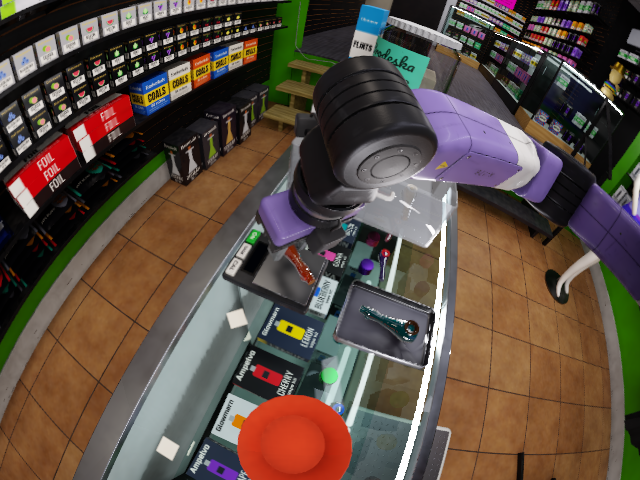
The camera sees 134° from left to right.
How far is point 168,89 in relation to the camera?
1.10 meters

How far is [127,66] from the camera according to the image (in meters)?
0.81

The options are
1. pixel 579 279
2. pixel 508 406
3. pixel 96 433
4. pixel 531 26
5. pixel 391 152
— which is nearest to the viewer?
pixel 391 152

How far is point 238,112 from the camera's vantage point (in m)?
1.98

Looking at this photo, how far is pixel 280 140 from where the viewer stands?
235.8 cm

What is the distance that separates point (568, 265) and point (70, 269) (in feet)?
14.06

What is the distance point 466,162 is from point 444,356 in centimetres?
35.0

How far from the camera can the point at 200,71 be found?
4.150 ft

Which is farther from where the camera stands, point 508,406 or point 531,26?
point 531,26

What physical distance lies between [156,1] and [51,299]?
64.72 inches

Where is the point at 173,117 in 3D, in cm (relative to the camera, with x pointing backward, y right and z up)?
(-158.9, -102.1, 85.4)

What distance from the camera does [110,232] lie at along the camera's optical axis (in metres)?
1.42

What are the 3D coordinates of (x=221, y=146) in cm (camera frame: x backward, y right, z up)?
(-201.5, -79.1, 75.0)

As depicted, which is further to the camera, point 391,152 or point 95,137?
point 95,137

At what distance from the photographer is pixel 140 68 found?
0.86 metres

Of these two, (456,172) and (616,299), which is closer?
(456,172)

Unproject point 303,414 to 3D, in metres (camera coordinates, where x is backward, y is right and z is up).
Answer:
(-0.318, -0.022, -0.236)

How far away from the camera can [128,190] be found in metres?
1.48

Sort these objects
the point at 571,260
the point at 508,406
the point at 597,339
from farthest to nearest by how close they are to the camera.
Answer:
the point at 571,260, the point at 597,339, the point at 508,406

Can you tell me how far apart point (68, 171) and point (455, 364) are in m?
2.14

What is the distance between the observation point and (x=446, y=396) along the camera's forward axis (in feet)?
4.02

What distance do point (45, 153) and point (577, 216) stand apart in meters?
1.43

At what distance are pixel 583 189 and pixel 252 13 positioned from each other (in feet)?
8.41
